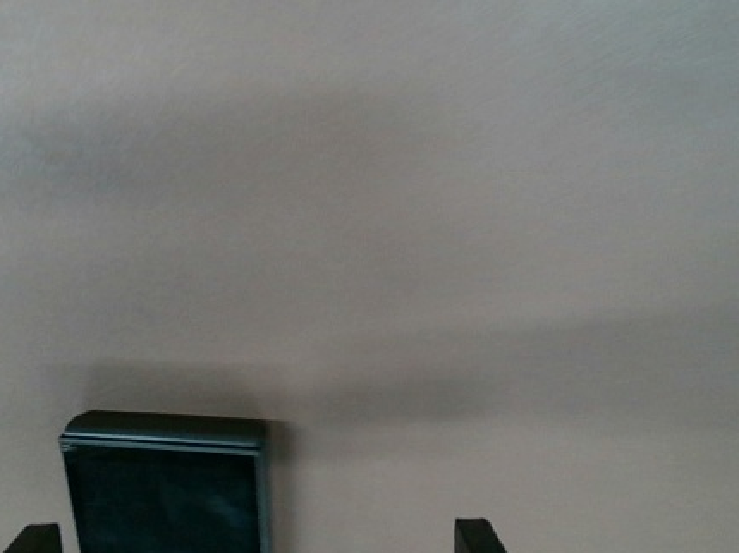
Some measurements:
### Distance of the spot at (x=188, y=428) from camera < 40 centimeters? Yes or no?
yes

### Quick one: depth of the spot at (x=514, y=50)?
18.9 centimeters

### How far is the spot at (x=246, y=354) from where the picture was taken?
22.0 centimeters

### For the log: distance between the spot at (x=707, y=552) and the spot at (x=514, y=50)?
17.7 centimeters

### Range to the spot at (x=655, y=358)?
21.3 centimeters

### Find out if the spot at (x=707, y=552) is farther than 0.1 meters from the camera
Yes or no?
yes

